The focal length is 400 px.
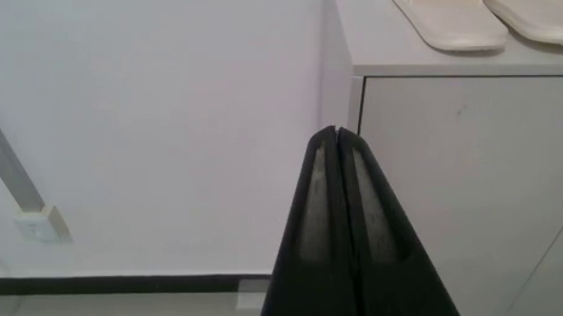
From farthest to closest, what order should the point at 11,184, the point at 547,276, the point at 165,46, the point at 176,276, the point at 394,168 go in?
1. the point at 176,276
2. the point at 11,184
3. the point at 165,46
4. the point at 547,276
5. the point at 394,168

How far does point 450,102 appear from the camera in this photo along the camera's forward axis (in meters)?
0.282

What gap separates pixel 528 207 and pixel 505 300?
16.8 cm

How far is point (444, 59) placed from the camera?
26.8 centimetres

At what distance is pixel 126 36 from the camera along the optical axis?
0.518 meters

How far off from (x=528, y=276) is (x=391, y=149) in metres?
0.266

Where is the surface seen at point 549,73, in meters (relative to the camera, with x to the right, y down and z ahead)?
(0.192, -0.061, 0.271)

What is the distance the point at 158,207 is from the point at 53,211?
17.8 centimetres

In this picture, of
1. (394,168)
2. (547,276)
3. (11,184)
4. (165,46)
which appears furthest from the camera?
(11,184)

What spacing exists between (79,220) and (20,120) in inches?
8.54

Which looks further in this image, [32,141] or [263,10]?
[32,141]

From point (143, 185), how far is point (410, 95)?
0.520 meters

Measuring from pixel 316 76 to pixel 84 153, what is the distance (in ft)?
1.249

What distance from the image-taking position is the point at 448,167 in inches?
12.69

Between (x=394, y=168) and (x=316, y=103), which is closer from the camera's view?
(x=394, y=168)

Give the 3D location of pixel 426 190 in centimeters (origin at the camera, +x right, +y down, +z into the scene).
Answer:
(12.7, 2.9, 33.9)

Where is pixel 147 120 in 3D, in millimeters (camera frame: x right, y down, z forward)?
(-197, -56, 594)

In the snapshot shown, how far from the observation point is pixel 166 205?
0.704 meters

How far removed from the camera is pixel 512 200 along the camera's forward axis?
0.350 m

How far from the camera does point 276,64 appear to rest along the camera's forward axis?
537 mm

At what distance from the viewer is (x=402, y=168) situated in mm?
321

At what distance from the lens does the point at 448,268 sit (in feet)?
1.368

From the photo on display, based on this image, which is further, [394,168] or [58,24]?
[58,24]
